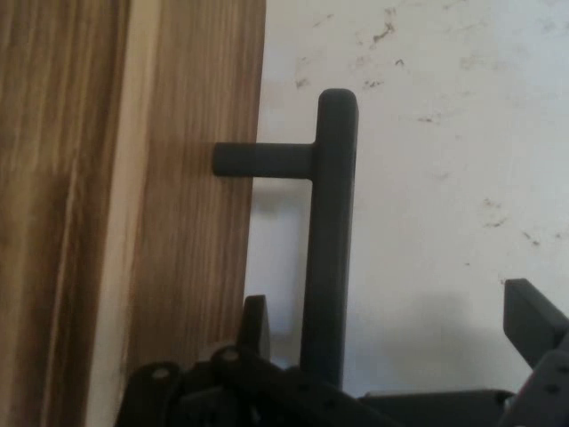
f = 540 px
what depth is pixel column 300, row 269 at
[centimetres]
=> 26.4 cm
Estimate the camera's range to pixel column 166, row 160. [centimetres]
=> 17.2 cm
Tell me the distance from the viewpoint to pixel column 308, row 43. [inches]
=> 10.9 in
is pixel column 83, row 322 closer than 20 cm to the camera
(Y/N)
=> Y
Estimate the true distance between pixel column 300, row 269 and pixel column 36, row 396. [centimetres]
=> 14.5 cm
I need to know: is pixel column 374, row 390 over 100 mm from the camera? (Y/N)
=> Y
